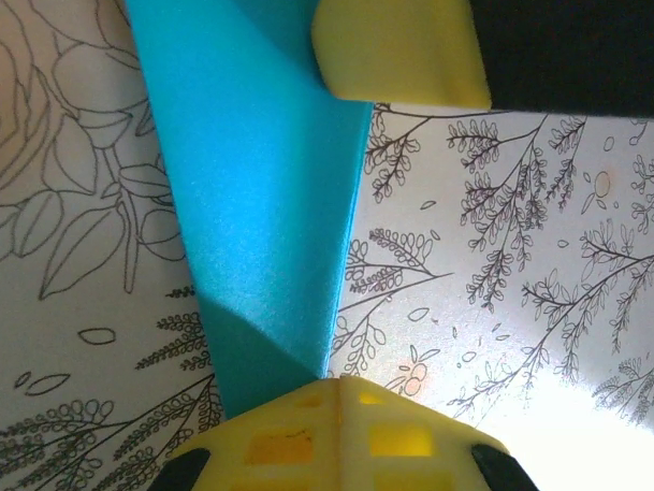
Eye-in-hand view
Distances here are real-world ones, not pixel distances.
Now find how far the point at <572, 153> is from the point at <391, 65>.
about 95 millimeters
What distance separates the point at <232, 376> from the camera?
about 80 millimeters
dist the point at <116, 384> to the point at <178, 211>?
about 32 millimeters
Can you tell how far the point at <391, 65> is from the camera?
about 64 millimeters
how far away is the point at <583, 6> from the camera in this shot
about 46 millimeters
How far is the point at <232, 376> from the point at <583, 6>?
about 78 millimeters
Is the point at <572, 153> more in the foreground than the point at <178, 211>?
no
